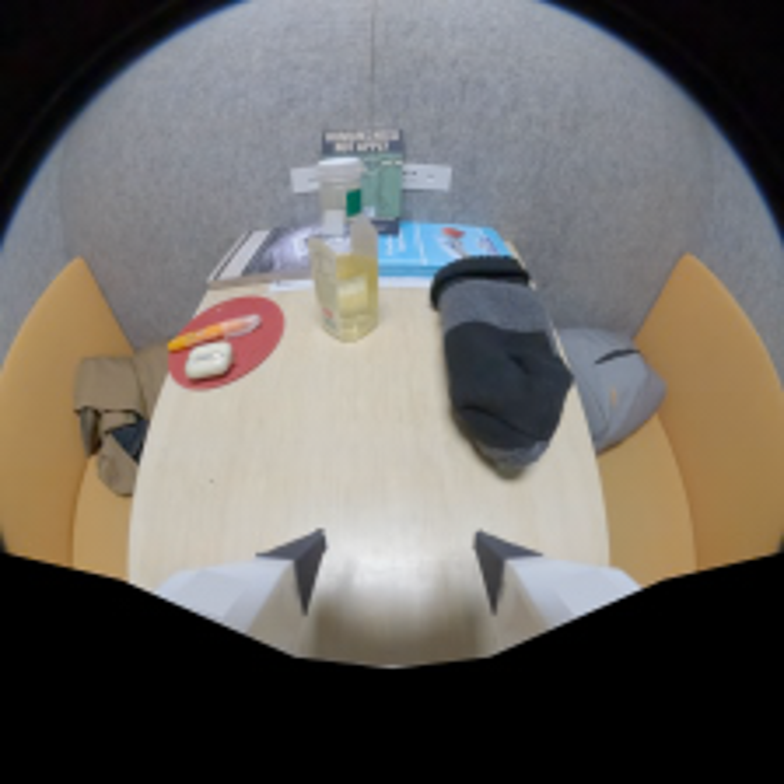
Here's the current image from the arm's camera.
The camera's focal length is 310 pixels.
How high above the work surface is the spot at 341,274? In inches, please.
3.6 in.
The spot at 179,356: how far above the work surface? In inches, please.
0.0 in.
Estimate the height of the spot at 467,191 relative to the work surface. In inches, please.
4.1 in.
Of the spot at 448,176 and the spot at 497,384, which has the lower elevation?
The spot at 497,384.
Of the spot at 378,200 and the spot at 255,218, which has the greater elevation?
The spot at 378,200.
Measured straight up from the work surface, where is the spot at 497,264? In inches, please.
3.0 in.
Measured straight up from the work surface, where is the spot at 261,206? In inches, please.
3.2 in.
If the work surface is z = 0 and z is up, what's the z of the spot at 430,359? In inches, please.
0.0 in.
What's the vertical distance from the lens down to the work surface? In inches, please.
9.5 in.
